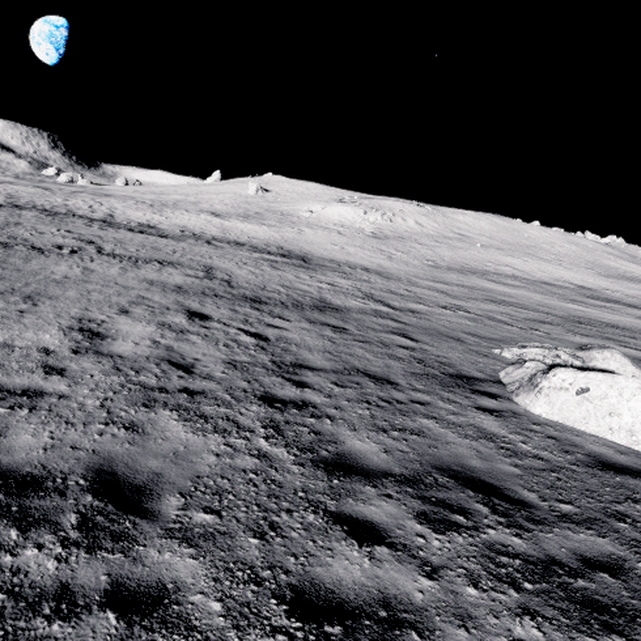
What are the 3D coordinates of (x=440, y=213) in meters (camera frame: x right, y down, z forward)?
(19.01, -16.88, 64.77)

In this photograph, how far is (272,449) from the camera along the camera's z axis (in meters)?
5.55

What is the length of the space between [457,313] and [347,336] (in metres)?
8.68

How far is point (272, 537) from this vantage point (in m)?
3.87

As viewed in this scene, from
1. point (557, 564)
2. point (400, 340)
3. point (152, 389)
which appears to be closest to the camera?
point (557, 564)

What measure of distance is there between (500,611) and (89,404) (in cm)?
560

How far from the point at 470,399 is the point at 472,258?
39.6 meters

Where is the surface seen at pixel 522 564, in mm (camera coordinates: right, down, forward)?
(1867, 2237, 3838)

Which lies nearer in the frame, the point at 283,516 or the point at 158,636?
the point at 158,636

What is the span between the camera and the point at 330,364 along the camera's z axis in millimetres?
9578

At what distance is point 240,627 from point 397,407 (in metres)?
5.00

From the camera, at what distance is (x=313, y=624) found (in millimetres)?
3004

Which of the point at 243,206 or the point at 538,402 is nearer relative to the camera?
the point at 538,402

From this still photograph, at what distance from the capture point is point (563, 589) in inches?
141

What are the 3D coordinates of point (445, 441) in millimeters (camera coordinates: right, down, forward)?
(1926, 1842, 6382)

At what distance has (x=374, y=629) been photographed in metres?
3.01

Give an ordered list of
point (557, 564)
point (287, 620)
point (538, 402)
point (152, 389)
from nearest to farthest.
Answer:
point (287, 620) → point (557, 564) → point (152, 389) → point (538, 402)

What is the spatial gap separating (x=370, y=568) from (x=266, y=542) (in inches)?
36.9

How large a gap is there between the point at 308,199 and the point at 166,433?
2576 inches

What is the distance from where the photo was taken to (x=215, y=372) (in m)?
8.11

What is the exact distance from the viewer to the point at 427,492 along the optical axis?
491 cm

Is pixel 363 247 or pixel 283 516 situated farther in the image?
pixel 363 247

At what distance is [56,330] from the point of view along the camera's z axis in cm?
920
